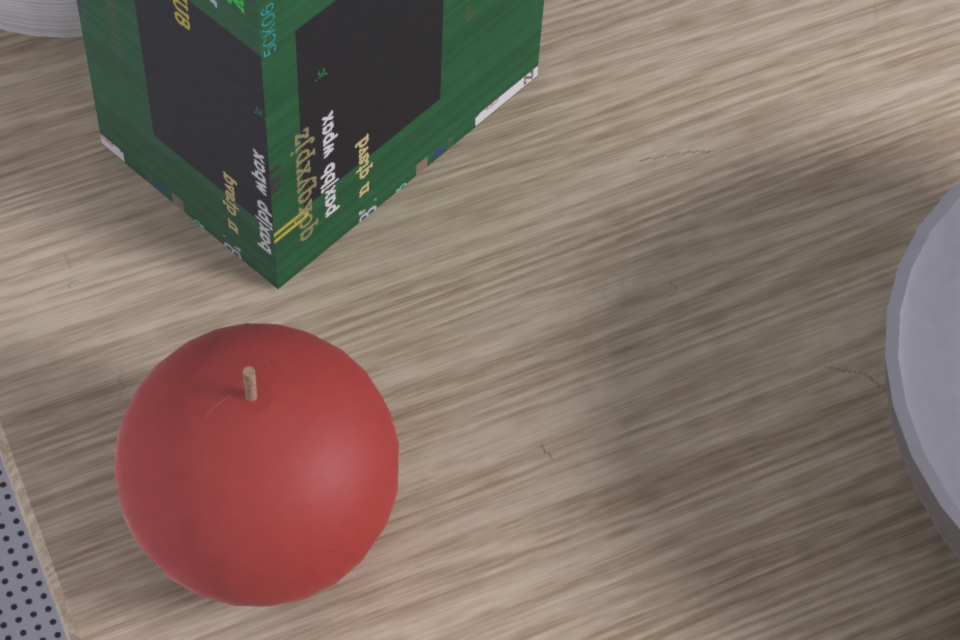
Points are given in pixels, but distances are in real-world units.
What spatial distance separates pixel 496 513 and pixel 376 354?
0.05m

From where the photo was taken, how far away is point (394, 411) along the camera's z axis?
0.52 metres

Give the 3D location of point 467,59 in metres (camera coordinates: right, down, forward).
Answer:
(-0.003, -0.067, 0.545)

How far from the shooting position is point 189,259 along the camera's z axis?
547 mm

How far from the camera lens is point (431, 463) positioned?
0.52m

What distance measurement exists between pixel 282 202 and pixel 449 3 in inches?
2.50

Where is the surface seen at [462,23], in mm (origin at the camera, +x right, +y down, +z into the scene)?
(-4, -74, 530)

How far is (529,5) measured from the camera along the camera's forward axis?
55.3 centimetres

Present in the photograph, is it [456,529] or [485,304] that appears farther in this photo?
[485,304]

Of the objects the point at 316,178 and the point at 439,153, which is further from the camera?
the point at 439,153

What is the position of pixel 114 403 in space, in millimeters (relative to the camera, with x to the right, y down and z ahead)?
(-90, 21, 522)

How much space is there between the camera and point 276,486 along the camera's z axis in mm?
450

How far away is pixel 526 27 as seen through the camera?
0.56 metres

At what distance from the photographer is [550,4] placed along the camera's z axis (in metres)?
0.60

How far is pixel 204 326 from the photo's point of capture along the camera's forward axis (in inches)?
21.09

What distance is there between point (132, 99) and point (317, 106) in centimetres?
5.9

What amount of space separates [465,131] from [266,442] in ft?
0.48

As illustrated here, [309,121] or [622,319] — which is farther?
[622,319]

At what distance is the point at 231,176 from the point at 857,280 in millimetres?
164

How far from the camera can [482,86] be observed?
22.09 inches

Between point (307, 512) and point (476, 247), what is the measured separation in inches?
4.78
